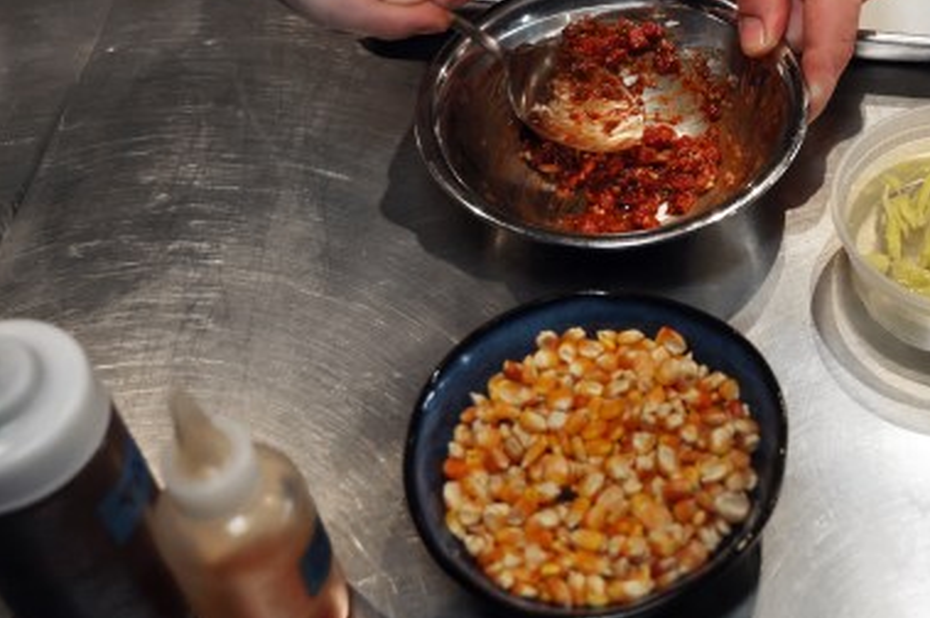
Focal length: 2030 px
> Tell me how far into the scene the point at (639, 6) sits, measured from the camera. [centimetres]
~90.5 centimetres
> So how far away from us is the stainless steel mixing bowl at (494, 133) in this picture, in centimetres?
~88.1 centimetres
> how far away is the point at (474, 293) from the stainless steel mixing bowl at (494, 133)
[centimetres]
~7.3 centimetres
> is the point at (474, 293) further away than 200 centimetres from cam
No
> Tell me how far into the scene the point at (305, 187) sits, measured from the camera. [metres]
~0.892 metres
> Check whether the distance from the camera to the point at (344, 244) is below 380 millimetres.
No
